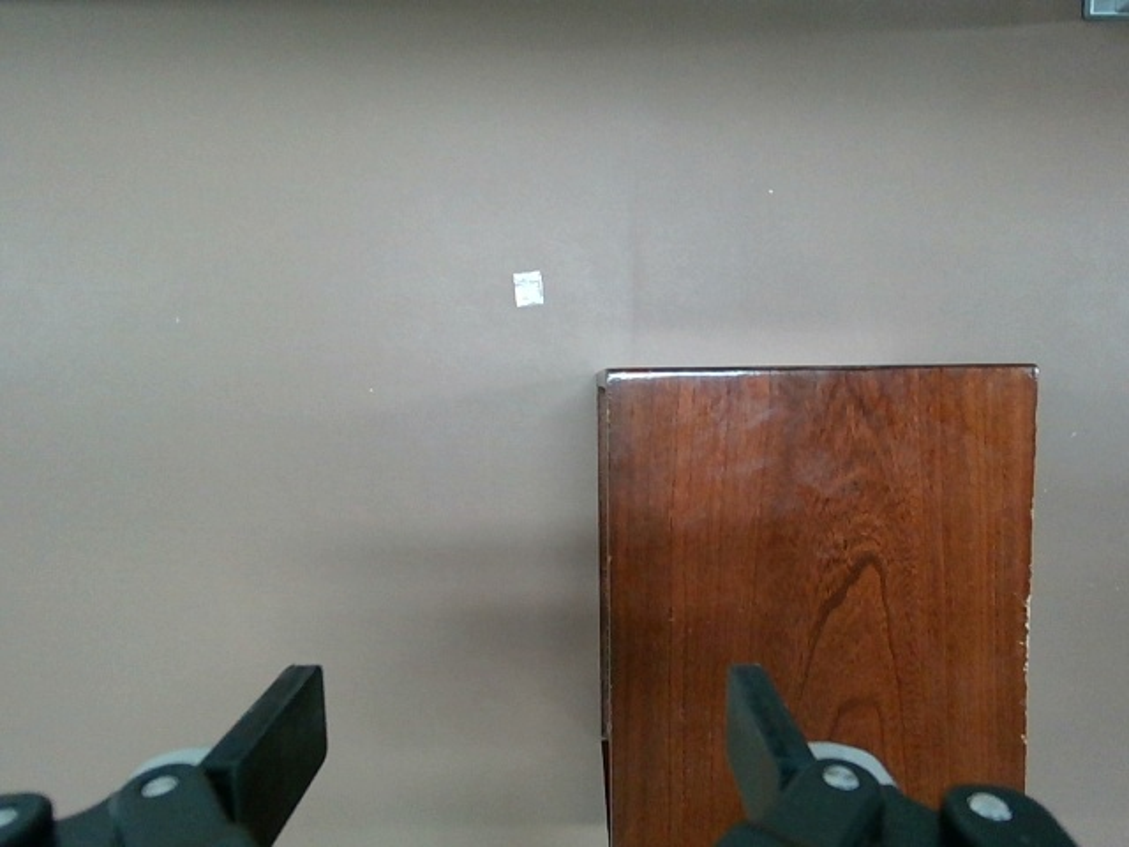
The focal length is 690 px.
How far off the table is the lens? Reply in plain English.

It's 24.0 in up.

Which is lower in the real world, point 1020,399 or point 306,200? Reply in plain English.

Point 306,200 is lower.

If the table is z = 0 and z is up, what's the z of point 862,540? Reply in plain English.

Its height is 8.3 in.

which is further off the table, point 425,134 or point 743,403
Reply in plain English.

Point 743,403 is higher.

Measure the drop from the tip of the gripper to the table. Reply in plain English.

The tips are 17.7 in up.

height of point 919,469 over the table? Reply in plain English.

It's 8.2 in up.

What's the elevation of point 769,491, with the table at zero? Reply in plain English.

Its height is 8.3 in.

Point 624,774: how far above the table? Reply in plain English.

It's 8.3 in up.

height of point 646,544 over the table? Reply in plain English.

It's 8.3 in up.

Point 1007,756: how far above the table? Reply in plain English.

Its height is 8.3 in.

